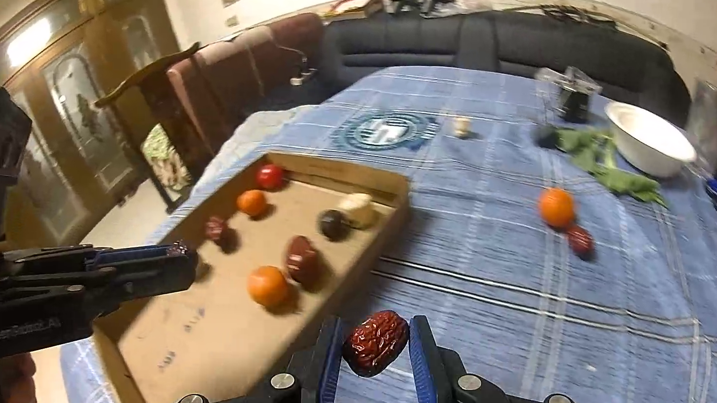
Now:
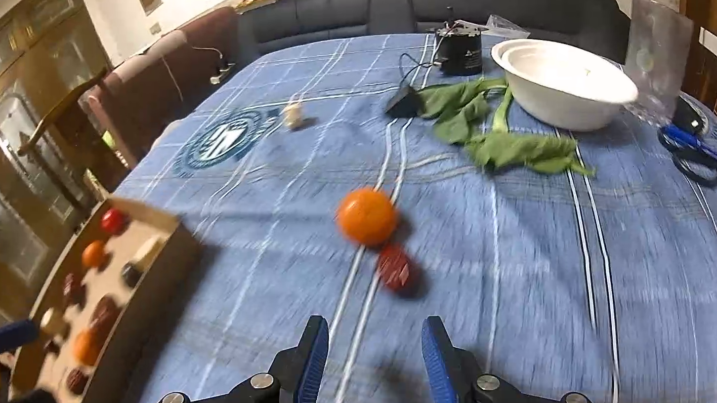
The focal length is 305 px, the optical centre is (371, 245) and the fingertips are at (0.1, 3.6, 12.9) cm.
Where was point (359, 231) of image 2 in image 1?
[553, 216]
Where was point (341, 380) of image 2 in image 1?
[561, 305]
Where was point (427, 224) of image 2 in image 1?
[585, 219]
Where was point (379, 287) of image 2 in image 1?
[570, 252]
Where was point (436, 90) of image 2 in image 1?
[565, 131]
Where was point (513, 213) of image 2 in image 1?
[633, 219]
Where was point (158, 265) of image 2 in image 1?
[394, 213]
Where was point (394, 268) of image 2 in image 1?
[582, 241]
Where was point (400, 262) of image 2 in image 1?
[586, 238]
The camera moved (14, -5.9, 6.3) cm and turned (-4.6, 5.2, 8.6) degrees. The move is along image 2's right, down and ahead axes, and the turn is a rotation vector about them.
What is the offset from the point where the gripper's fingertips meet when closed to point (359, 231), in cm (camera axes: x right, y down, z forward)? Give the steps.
In image 1: (553, 216)
Lens distortion: too large to triangulate
Estimated depth ≈ 17.3 cm
Right of the camera = (x - centre x) · depth / focal length = (359 - 371) · 17.3 / 305 = -0.7 cm
Down from the camera = (y - centre y) · depth / focal length = (231 - 245) · 17.3 / 305 = -0.8 cm
From the fingertips = (right, down, depth) - fingertips = (-0.7, -0.8, 17.3) - (0.1, 3.6, 12.9) = (-0.8, -4.4, 4.4) cm
Between the fingers? no
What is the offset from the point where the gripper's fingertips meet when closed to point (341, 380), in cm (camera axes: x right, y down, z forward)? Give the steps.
In image 1: (561, 305)
Lens distortion: too large to triangulate
Estimated depth ≈ 14.1 cm
Right of the camera ≈ -1.5 cm
Down from the camera ≈ 6.8 cm
From the fingertips = (right, down, depth) - fingertips = (-1.5, 6.8, 14.1) - (0.1, 3.6, 12.9) = (-1.6, 3.2, 1.2) cm
Between the fingers? no
